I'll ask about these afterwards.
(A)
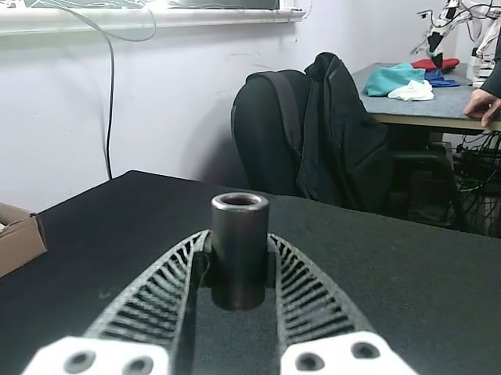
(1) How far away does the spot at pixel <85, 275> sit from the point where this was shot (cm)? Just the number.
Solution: 45.2
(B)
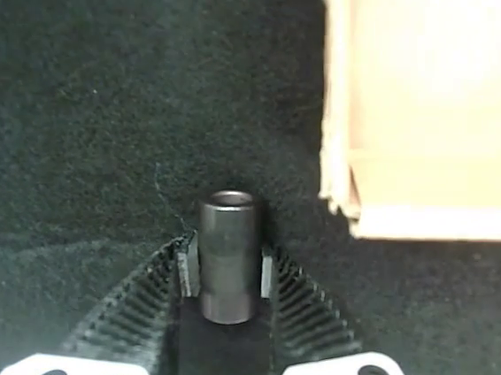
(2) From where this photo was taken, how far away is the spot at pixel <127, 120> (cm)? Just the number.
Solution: 13.0
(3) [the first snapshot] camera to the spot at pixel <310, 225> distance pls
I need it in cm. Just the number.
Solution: 53.8
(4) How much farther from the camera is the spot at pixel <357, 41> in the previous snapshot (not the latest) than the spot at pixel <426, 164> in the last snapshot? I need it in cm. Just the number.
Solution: 182.4
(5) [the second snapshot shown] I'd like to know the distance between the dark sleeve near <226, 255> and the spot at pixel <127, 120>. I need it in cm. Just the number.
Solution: 5.5
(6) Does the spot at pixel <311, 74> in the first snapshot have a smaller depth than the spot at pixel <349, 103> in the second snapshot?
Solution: No
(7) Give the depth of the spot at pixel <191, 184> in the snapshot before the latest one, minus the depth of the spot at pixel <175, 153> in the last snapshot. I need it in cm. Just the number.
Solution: 54.4
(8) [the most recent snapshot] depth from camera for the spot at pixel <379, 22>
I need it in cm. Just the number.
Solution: 11.3
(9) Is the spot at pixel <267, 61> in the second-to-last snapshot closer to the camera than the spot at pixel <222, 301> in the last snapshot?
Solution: No
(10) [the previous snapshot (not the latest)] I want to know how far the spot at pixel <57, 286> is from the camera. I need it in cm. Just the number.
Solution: 43.6
